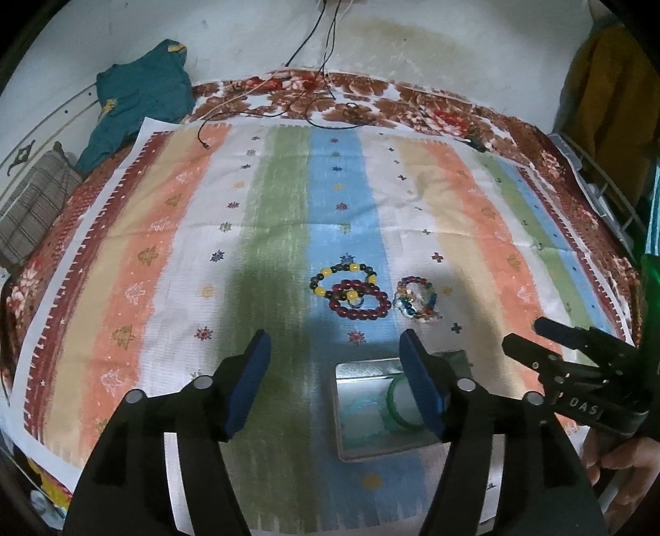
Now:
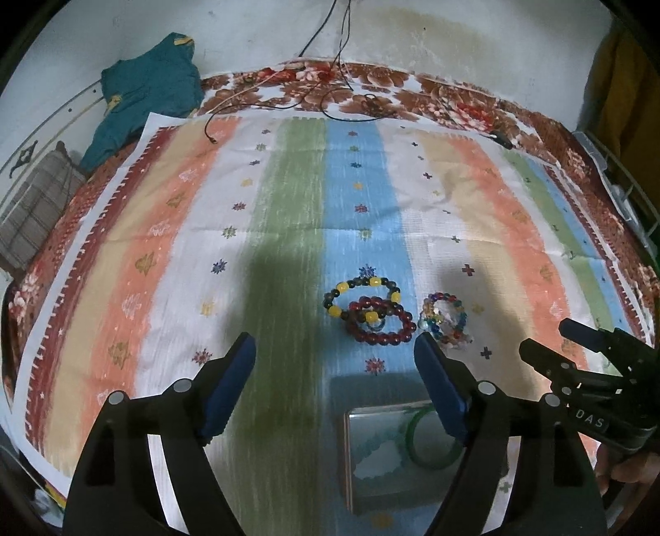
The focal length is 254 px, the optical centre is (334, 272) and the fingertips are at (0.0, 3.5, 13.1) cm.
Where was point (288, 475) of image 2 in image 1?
[284, 437]
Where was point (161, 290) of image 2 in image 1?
[164, 278]
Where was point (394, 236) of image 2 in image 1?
[370, 229]
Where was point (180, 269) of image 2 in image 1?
[181, 260]
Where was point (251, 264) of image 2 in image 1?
[245, 254]
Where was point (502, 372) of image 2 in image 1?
[472, 345]
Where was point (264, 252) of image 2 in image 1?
[256, 244]
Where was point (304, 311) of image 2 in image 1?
[292, 292]
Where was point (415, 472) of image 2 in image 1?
[398, 434]
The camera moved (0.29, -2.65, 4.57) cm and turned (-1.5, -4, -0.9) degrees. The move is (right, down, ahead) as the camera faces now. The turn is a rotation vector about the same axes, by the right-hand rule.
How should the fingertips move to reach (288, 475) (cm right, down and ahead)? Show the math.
Same point in image 1: (284, 437)
Lens distortion: too large to triangulate
Estimated depth ≈ 17.6 cm
Right of the camera ≈ -4.2 cm
Down from the camera ≈ 18.8 cm
From the fingertips = (right, down, depth) - fingertips = (-4.2, 18.8, 17.6) - (0.0, 3.5, 13.1) = (-4.2, 15.3, 4.5) cm
Is that point where the fingertips would close? no
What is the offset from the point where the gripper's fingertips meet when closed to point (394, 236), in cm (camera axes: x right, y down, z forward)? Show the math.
Same point in image 1: (370, 229)
Lens distortion: too large to triangulate
Estimated depth ≈ 34.7 cm
Right of the camera ≈ 8.4 cm
Down from the camera ≈ -5.0 cm
From the fingertips = (right, down, depth) - fingertips = (8.4, -5.0, 34.7) - (0.0, 3.5, 13.1) = (8.4, -8.5, 21.6) cm
Is that point where the fingertips would close? no
